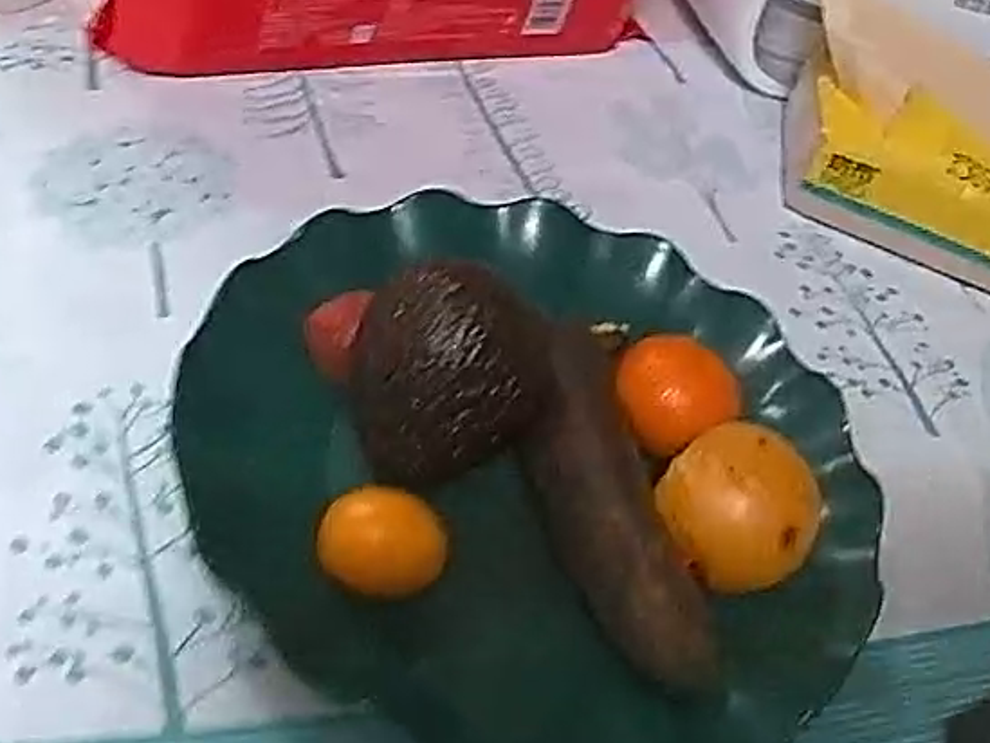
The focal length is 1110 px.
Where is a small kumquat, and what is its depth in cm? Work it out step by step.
Position in the image: (381, 543)
Edges: (316, 542), (449, 542)
Span in the image = 449 - 316 = 133 px
True span ≈ 3.8 cm
Distance = focal length · true span / span in the image = 1110 · 3.8 / 133 = 31.7 cm
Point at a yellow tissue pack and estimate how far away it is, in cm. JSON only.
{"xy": [918, 148], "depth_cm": 44.7}
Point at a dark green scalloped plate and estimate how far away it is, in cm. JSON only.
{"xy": [815, 646], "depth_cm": 32.3}
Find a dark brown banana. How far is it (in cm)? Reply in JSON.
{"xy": [621, 509], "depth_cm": 31.9}
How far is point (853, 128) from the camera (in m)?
0.456
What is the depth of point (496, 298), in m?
0.327
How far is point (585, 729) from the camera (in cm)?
30.3
